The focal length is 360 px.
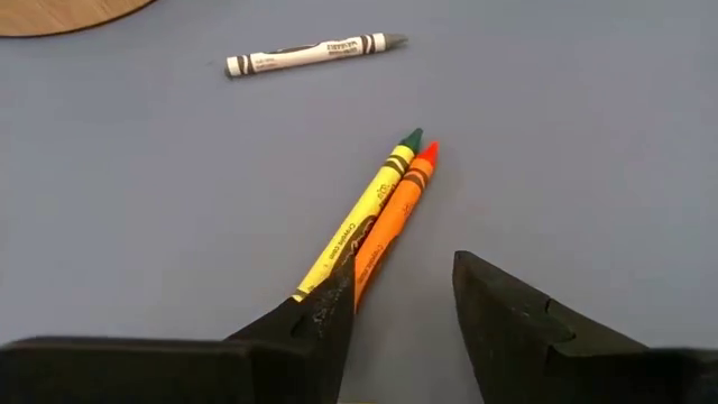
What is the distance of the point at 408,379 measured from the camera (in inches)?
3.84

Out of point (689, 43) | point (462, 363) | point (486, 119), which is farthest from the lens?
point (689, 43)

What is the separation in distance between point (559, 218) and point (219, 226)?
0.117 meters

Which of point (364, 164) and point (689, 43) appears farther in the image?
point (689, 43)

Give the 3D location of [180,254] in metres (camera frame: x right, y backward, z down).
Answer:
(-0.061, -0.121, 0.016)

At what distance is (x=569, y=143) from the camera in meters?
0.142

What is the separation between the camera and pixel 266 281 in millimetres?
115

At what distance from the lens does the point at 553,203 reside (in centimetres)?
12.7

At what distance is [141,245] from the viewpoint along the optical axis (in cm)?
12.4

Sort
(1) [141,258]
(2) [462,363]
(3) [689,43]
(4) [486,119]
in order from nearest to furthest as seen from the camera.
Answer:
1. (2) [462,363]
2. (1) [141,258]
3. (4) [486,119]
4. (3) [689,43]

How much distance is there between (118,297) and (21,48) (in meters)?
0.172

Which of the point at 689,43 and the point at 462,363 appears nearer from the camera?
the point at 462,363

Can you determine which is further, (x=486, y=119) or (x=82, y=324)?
(x=486, y=119)

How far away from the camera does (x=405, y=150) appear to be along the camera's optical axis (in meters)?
0.132

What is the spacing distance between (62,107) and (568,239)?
0.715 feet

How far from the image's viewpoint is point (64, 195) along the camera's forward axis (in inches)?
5.37

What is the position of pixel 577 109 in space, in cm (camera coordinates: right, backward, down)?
(9.0, -15.2, -4.1)

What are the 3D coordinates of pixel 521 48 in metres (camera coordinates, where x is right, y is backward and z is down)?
(0.077, -0.176, -0.077)

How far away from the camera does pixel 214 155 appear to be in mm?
145

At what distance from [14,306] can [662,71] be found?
0.877 feet

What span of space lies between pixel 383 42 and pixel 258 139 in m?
0.079

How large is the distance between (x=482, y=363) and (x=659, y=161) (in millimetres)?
112

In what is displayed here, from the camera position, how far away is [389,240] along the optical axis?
11.7 cm
